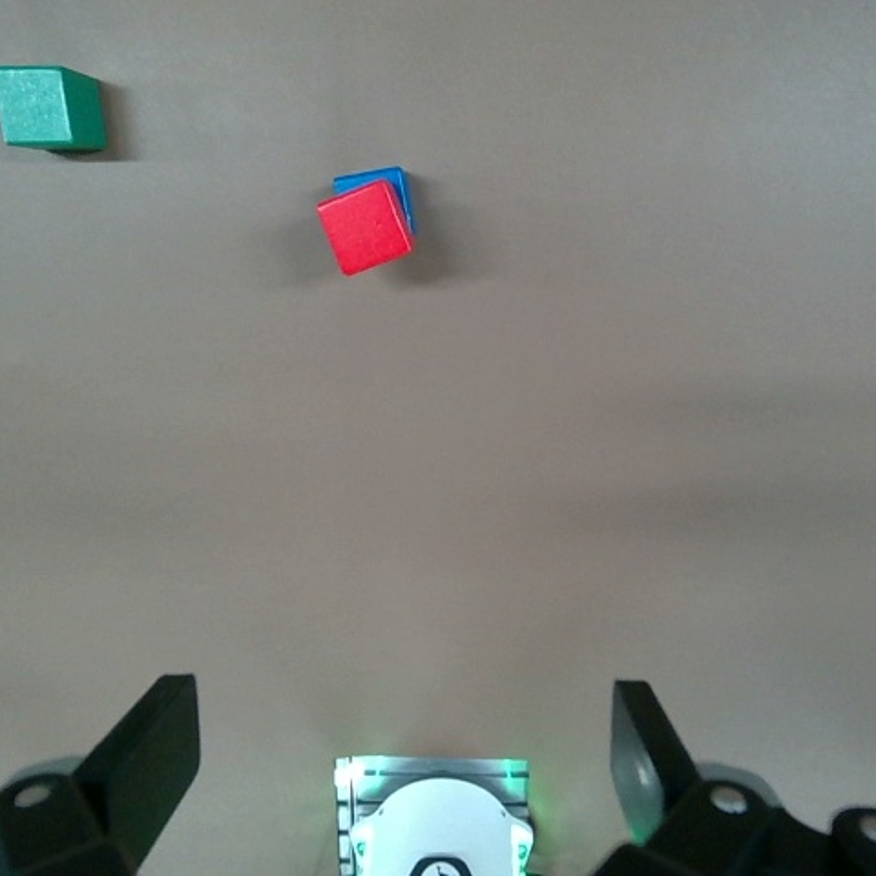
**After a horizontal flip of the image, would the green cube at (50, 104) sit on the left side of the blue block at (342, 183)?**
no

**If the aim is to nudge the blue block at (342, 183) so it ends up nearer the green cube at (50, 104), should the gripper contact the blue block at (342, 183) on its left or right side from the camera's perspective?**
right

